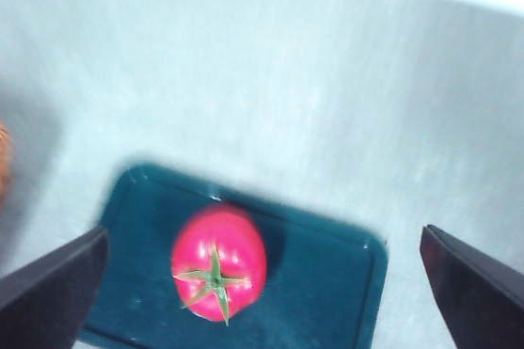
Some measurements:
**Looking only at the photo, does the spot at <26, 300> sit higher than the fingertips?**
no

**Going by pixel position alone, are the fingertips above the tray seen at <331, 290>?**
yes

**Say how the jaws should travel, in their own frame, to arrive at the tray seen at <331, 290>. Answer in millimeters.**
right by 59 millimetres, then down by 191 millimetres, then forward by 200 millimetres

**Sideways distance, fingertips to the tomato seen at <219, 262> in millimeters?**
left by 35 millimetres

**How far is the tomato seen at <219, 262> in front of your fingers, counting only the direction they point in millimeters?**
163 millimetres

